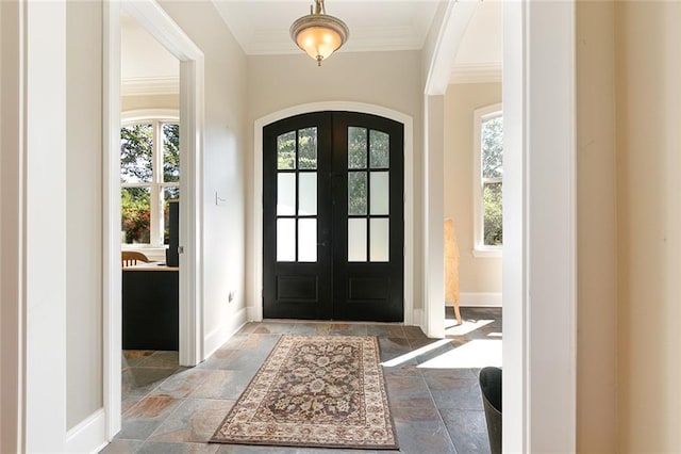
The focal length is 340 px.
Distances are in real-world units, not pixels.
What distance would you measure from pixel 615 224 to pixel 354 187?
301cm

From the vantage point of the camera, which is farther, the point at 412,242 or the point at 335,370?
the point at 412,242

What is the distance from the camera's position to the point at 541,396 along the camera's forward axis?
0.78 m

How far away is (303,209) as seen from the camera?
3.79m

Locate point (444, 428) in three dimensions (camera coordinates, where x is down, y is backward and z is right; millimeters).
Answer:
(1039, -1734, 535)

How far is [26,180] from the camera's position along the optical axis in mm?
1052

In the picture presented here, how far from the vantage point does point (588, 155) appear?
2.59ft

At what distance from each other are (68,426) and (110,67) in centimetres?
165

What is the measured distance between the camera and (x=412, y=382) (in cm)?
227

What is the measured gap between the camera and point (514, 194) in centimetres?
85

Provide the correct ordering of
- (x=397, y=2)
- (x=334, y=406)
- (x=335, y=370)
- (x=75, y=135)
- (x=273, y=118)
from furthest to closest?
(x=273, y=118) > (x=397, y=2) > (x=335, y=370) > (x=334, y=406) > (x=75, y=135)

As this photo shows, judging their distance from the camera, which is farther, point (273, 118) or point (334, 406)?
point (273, 118)

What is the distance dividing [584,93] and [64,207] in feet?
5.34

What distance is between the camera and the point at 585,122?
2.59 ft

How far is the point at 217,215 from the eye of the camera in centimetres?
297

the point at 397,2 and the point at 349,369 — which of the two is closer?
the point at 349,369

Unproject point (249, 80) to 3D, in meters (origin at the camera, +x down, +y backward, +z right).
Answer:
(-1.66, -3.82, -1.03)

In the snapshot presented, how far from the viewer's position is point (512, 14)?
85cm

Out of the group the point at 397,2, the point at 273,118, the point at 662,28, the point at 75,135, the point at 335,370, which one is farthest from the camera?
the point at 273,118

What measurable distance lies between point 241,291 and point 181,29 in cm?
241

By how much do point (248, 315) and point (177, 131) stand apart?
126 inches

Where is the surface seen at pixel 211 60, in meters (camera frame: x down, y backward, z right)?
(-1.42, -2.86, -1.10)

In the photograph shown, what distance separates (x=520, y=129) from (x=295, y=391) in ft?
6.42
